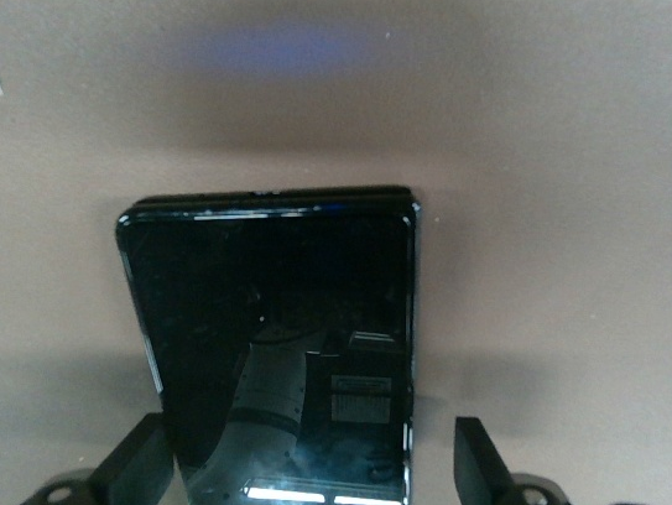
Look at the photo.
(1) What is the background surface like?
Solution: It is a plain, beige-brown surface.
(2) I'd like the distance from the camera to the black phone at (277, 326). Measure in meters. Round it.
Solution: ~0.12 m.
(3) Could you figure out which of the surface at (375, 501) and the surface at (238, 178) is farther away?
Solution: The surface at (375, 501).
(4) Farther one, the surface at (613, 105) or the surface at (160, 374)?
Solution: The surface at (160, 374).
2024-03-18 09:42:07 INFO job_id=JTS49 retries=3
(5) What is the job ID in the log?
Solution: The job ID is JTS49.
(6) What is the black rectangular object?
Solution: a phone
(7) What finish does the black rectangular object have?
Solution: glossy and reflective
